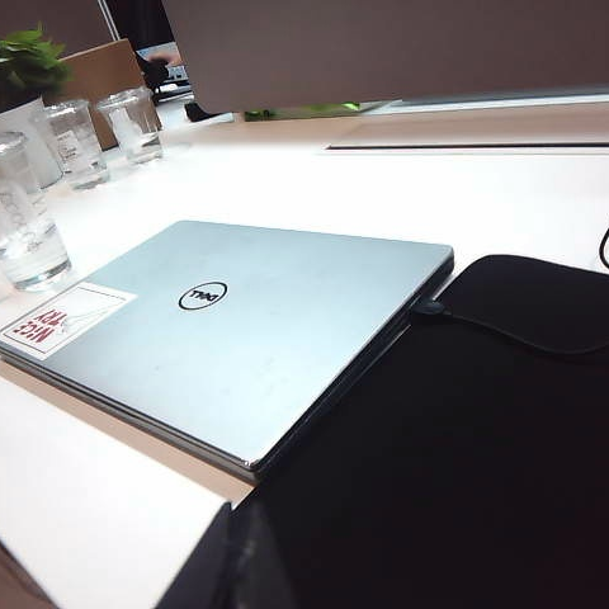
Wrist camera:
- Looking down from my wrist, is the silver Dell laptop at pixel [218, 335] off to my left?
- Yes.
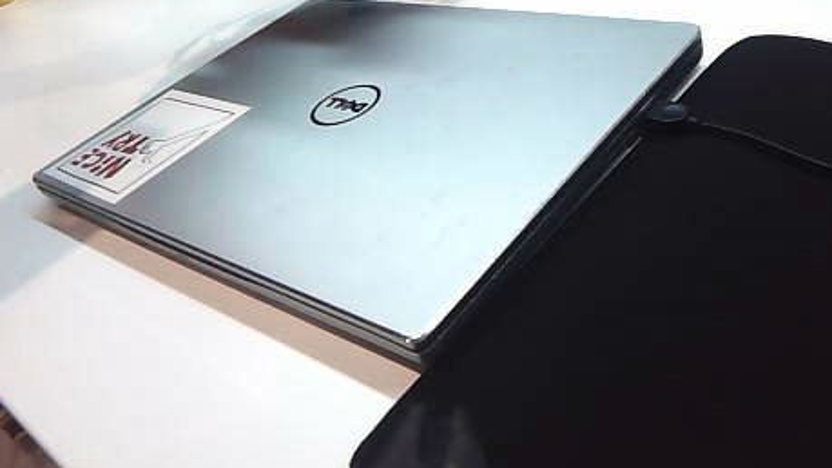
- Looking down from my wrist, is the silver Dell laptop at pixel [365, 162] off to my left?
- Yes.
